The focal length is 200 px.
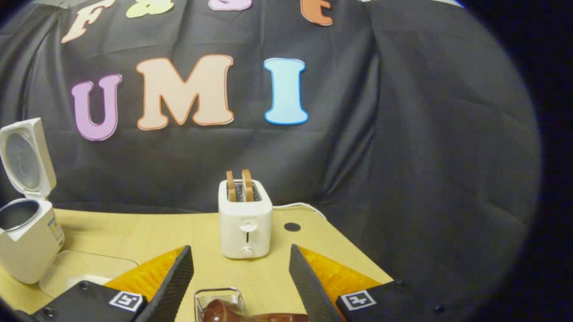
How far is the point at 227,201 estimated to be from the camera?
42.0 cm

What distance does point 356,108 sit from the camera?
827mm

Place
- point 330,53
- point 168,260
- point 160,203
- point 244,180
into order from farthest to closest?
1. point 330,53
2. point 160,203
3. point 244,180
4. point 168,260

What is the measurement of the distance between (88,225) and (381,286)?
2.557 feet

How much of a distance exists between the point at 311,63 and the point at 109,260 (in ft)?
3.40

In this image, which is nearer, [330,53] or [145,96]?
[145,96]

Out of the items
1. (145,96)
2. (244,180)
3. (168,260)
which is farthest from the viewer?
(145,96)

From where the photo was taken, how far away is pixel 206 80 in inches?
24.64

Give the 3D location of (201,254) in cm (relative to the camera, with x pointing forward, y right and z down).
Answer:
(41.6, -20.2, 27.0)

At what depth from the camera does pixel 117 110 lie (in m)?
0.52

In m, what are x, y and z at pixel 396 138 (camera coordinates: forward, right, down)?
(0.792, 0.502, -0.114)

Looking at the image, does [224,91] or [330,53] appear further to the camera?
[330,53]

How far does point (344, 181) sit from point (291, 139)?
322 mm

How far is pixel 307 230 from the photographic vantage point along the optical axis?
1.927ft

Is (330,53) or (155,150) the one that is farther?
(330,53)

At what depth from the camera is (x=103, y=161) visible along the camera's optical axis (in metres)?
0.53

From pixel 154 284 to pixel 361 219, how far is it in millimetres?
976

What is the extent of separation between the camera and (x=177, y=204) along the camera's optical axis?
69.7 cm

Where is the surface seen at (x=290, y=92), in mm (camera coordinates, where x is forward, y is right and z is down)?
(733, 27, -298)

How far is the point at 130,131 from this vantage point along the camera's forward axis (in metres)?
0.56

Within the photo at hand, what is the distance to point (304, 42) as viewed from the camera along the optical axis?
0.72 m

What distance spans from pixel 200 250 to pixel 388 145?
34.04 inches

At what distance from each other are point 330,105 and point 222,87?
43.1cm
